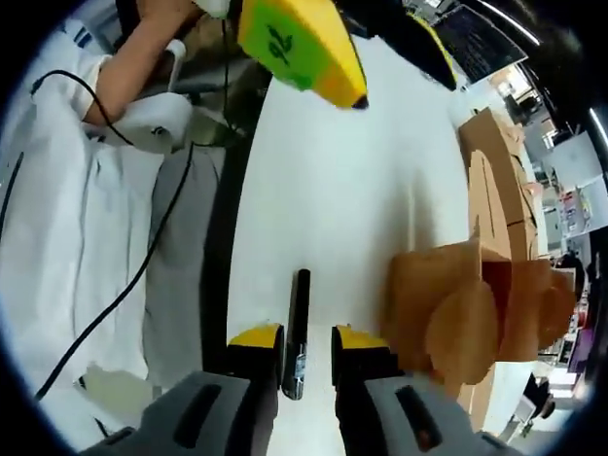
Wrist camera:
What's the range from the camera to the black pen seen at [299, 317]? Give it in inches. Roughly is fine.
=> About 5 in from the camera.
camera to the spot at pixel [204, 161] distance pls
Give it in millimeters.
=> Looks like 270 mm.
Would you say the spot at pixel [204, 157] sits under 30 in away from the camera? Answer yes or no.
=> Yes
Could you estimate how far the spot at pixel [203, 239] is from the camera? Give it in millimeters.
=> Close to 253 mm.
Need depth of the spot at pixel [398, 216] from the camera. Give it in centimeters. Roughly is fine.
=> About 18 cm from the camera.
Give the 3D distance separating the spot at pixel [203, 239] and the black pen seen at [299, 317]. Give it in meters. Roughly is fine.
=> Straight line: 0.18 m.
